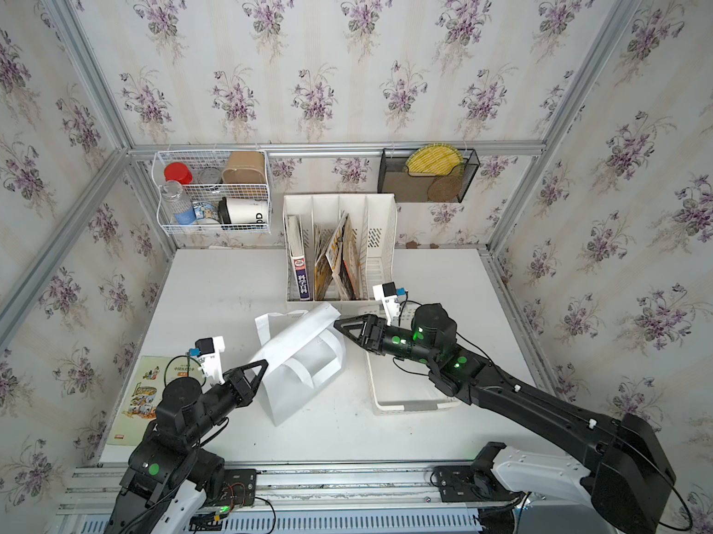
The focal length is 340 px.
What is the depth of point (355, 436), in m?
0.833
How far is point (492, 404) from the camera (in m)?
0.536
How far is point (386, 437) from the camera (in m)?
0.826
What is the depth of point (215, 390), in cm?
60.7
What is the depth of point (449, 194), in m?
1.008
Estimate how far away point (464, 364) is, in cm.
58.2
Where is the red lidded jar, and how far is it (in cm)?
(179, 171), 93.0 cm
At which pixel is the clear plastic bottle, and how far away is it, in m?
(178, 206), 0.929 m
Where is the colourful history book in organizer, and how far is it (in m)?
(350, 276), 0.963 m
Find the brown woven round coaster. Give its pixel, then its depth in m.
(440, 189), 0.988 m
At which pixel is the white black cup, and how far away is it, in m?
(233, 211), 0.951 m
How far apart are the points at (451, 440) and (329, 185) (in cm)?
80.1
